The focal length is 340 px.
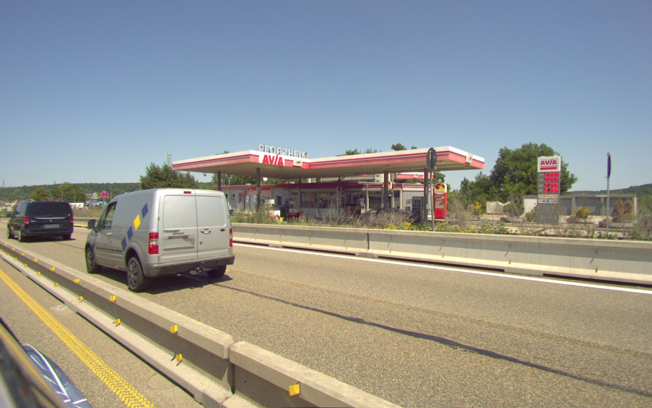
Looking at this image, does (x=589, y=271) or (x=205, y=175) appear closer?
(x=589, y=271)

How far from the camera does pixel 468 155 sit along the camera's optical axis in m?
23.1

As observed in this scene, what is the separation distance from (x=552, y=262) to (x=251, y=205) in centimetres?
619

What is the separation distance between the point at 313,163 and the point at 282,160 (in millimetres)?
3196

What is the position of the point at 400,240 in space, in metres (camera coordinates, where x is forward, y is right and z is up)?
(9.24, 2.18, -1.00)

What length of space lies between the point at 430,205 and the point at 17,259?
23258 millimetres

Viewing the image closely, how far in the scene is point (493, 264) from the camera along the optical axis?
25.1 feet

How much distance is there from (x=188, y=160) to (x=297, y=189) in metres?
14.2

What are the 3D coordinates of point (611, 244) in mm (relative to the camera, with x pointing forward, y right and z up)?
(6347, 5441, -767)

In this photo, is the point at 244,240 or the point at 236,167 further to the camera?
the point at 236,167

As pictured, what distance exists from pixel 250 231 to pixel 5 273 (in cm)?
634

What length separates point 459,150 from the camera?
72.9 ft

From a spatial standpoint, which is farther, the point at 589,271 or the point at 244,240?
the point at 589,271

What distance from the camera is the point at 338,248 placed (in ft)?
34.8

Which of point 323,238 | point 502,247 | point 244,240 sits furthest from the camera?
point 323,238

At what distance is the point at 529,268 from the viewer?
719cm

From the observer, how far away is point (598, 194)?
42.1 metres

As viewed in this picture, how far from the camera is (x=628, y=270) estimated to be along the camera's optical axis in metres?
6.21

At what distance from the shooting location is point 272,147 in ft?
85.9

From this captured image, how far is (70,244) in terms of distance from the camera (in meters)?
14.9

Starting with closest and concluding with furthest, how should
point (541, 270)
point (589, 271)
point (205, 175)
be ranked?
point (589, 271), point (541, 270), point (205, 175)

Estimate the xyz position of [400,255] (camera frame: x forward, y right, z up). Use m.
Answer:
(9.16, 2.15, -1.39)

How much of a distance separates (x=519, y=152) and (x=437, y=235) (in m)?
54.8
